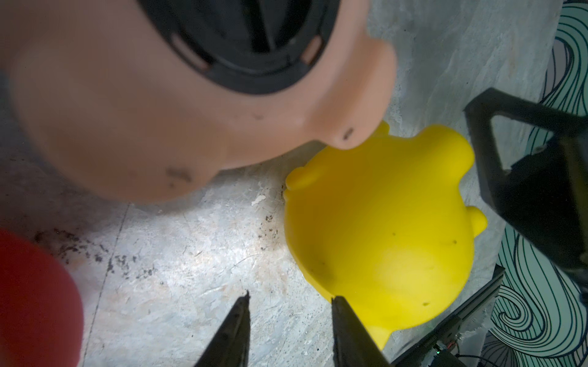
Between the yellow pig near (x=382, y=229) and the spot at pixel (x=431, y=32), the lens is nearest to the yellow pig near (x=382, y=229).
Between the spot at pixel (x=484, y=104) and the spot at pixel (x=375, y=262), the nearer to the camera turns out to be the spot at pixel (x=375, y=262).
From where the picture was taken, the spot at pixel (x=130, y=216) is about 117 mm away.
Along the camera's viewing axis, the spot at pixel (x=420, y=284) is 95 mm out.
For the spot at pixel (x=119, y=337) versus the spot at pixel (x=520, y=40), closer to the camera is the spot at pixel (x=119, y=337).
Going straight from the yellow pig near (x=382, y=229) to the spot at pixel (x=375, y=262) covers 15 mm.
The direct distance between the spot at pixel (x=431, y=32) and the spot at pixel (x=119, y=337) works out to 341 mm.
